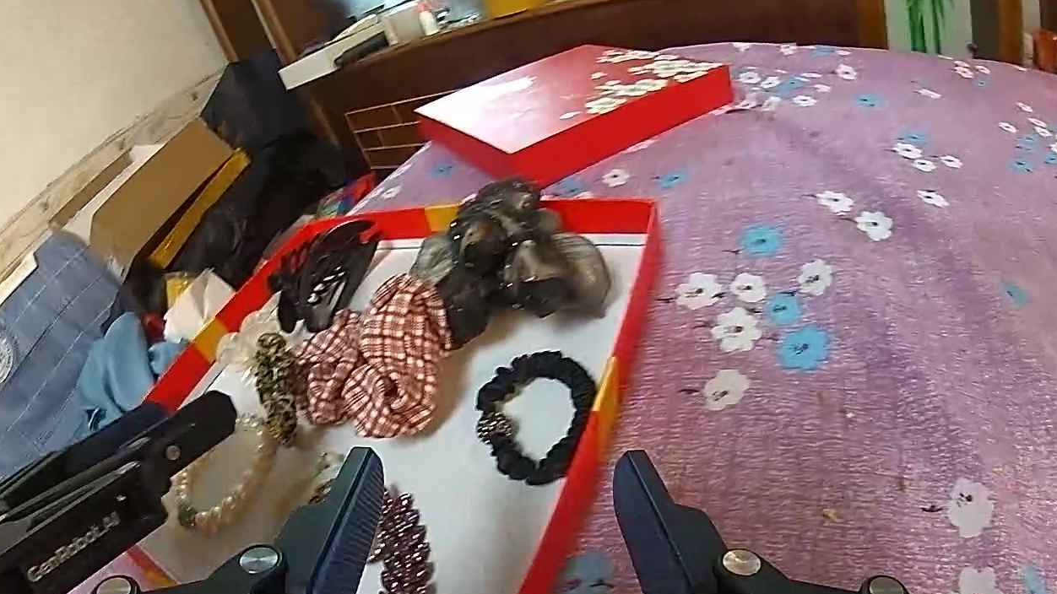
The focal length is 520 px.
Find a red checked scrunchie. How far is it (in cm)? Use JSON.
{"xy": [371, 369], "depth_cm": 20.6}
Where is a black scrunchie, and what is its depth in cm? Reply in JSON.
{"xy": [540, 365], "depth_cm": 21.8}
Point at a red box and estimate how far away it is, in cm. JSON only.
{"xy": [550, 117], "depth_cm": 38.7}
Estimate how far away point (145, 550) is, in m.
0.207
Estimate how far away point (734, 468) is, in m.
0.165
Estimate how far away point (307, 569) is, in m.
0.074
